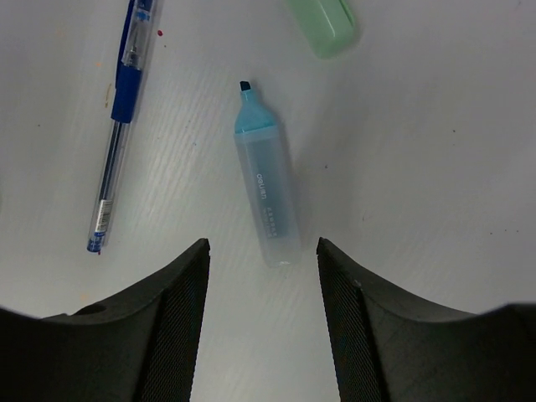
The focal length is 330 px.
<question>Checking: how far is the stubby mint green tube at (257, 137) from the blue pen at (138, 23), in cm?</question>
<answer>about 8.4 cm</answer>
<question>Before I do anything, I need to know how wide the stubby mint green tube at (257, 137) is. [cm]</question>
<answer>about 2.6 cm</answer>
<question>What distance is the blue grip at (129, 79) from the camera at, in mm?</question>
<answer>about 171 mm</answer>
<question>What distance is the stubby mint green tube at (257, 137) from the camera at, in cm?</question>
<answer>about 16.8 cm</answer>
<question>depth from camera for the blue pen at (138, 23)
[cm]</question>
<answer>about 16.6 cm</answer>
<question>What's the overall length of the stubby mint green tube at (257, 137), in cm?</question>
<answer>about 10.5 cm</answer>
